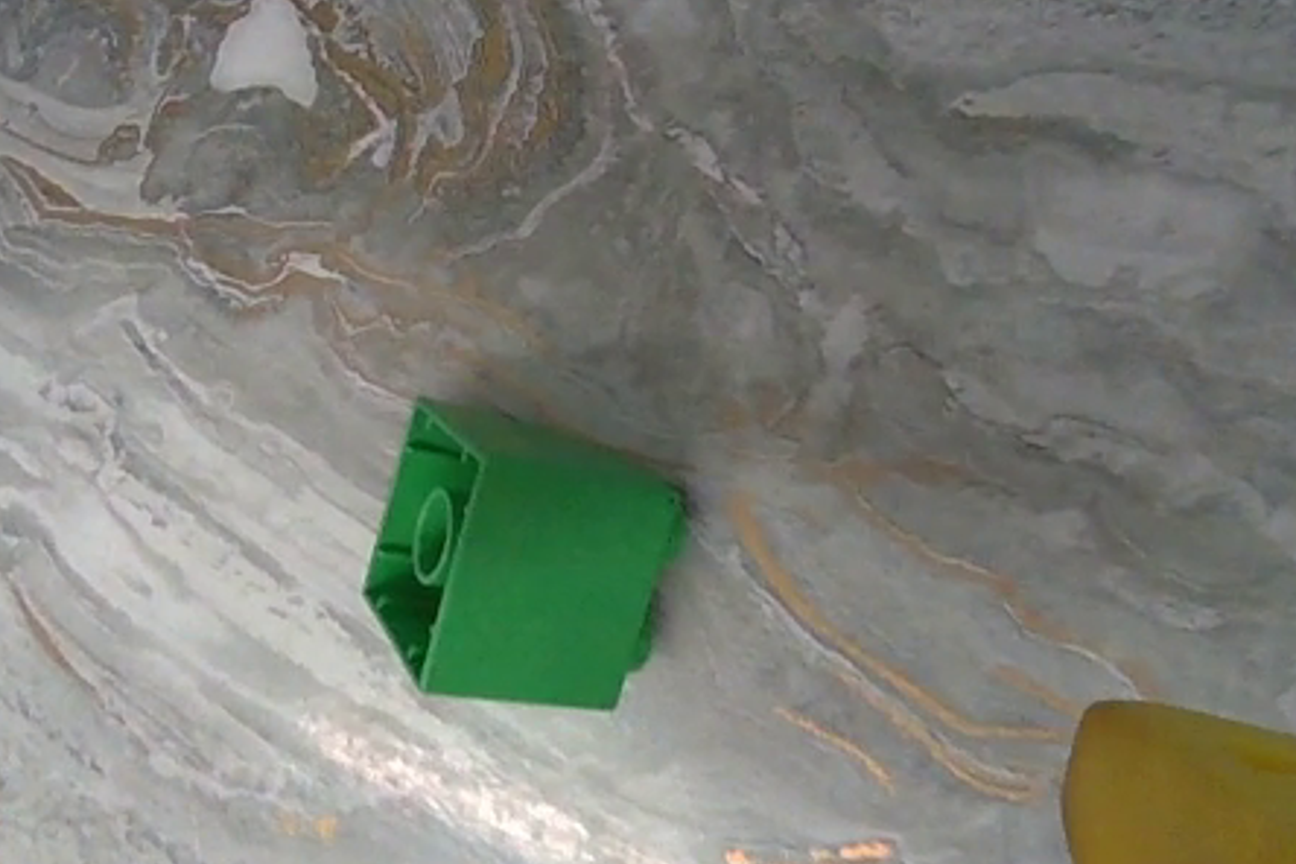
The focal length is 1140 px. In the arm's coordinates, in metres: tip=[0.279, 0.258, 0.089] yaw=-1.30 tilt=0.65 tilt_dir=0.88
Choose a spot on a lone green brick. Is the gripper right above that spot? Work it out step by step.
Lone green brick: pixel (526, 558)
Where the gripper would land: (734, 624)
Offset right in the image: about -0.019 m
Offset up in the image: about 0.011 m
Image right, in the arm's axes = (cos(yaw), sin(yaw)) = (cos(-1.30), sin(-1.30)) = (0.267, -0.964)
Image up, in the arm's axes = (-sin(yaw), cos(yaw)) = (0.964, 0.267)
Move = offset right * image right + offset up * image up = -0.019 * (0.267, -0.964) + 0.011 * (0.964, 0.267) = (0.006, 0.021) m
Goal = tip + move = (0.279, 0.258) + (0.006, 0.021) = (0.285, 0.279) m
Distance to move = sqrt(0.006^2 + 0.021^2) = 0.022 m
Lined up (within 0.02 m)? 0.022 >= 0.02, so no
